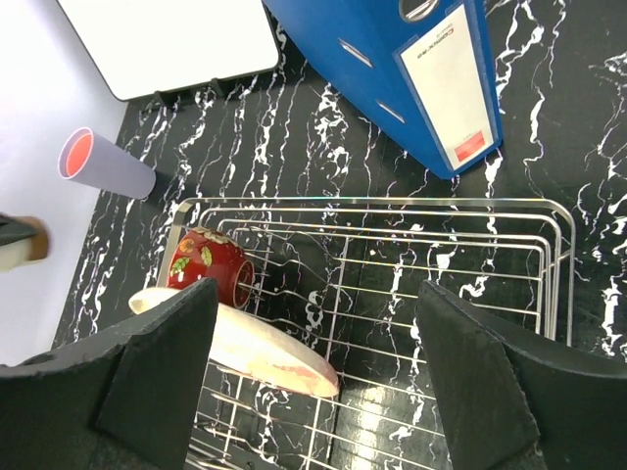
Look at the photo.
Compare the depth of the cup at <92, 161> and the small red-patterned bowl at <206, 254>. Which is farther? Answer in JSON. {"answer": "cup"}
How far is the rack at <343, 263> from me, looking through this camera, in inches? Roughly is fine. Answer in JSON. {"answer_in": 18}
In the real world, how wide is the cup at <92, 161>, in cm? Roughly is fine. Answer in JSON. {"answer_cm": 7}
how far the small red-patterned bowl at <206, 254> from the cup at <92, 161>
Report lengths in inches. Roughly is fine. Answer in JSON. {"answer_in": 12}
